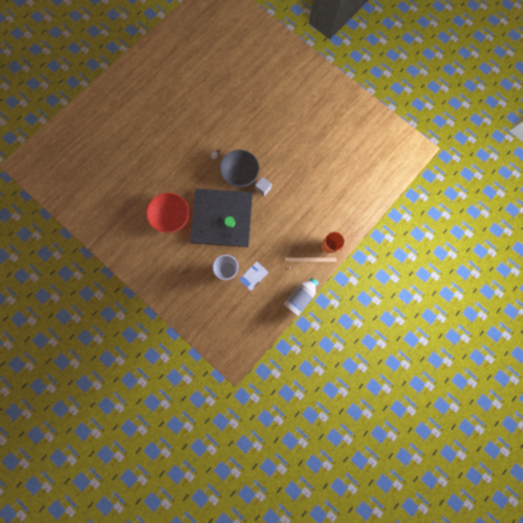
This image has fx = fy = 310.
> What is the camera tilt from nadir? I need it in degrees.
9
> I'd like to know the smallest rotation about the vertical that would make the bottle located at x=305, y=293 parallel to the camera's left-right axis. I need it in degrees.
50
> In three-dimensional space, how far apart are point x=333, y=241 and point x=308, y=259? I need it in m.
0.108
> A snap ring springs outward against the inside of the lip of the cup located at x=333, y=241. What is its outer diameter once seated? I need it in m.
0.062
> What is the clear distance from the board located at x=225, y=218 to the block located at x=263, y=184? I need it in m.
0.018
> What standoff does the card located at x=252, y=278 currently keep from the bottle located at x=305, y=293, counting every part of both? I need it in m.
0.108
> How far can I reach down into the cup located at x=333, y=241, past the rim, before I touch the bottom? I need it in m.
0.077
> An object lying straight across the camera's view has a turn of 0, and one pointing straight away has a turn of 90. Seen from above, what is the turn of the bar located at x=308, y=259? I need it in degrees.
0
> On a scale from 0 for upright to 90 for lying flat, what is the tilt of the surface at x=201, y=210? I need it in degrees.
90
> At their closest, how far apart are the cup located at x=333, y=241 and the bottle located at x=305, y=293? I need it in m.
0.100
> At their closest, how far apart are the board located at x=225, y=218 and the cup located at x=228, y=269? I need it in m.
0.053
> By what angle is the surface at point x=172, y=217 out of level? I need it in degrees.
0
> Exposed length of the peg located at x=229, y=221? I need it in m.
0.019
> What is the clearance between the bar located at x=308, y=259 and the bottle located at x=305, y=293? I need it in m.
0.061
